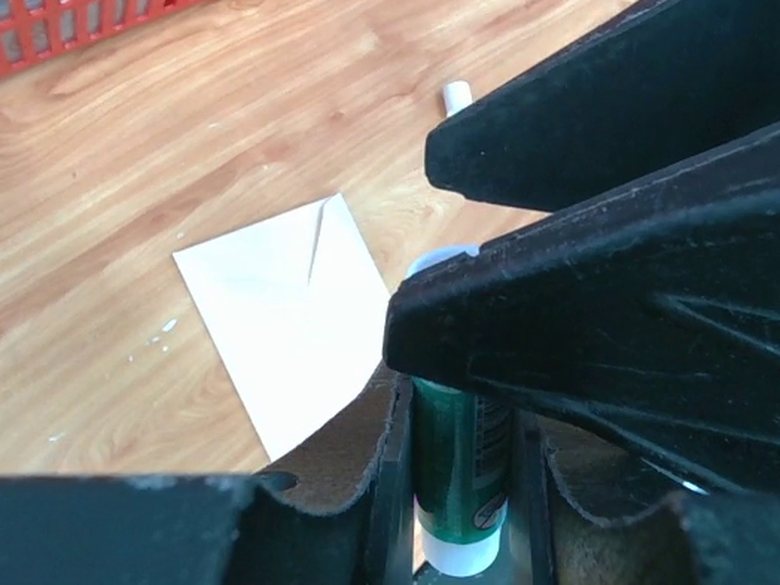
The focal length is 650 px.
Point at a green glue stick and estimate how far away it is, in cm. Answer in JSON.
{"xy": [459, 420], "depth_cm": 10.0}
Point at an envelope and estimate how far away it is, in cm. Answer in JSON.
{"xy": [283, 280], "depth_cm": 40.1}
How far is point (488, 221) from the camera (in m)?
0.479
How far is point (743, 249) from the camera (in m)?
0.062
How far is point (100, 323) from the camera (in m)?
0.353
